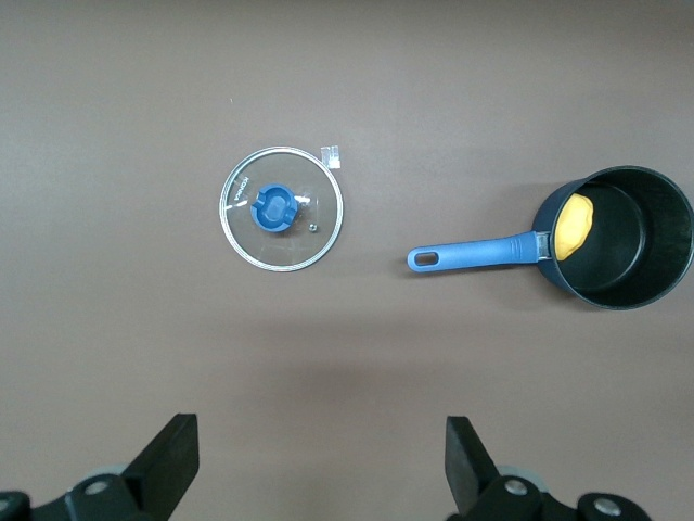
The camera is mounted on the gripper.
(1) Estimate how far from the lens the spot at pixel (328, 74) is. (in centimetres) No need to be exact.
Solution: Approximately 57 cm.
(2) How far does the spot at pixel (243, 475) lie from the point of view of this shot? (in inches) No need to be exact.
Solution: I'd estimate 25 in.
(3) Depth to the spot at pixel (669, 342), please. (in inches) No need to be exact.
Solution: The camera is 23 in from the spot at pixel (669, 342).
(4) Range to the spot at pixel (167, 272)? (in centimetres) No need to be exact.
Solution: Depth: 60 cm.
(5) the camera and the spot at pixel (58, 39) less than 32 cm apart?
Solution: no
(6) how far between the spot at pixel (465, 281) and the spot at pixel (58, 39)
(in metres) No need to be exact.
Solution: It's about 0.66 m.
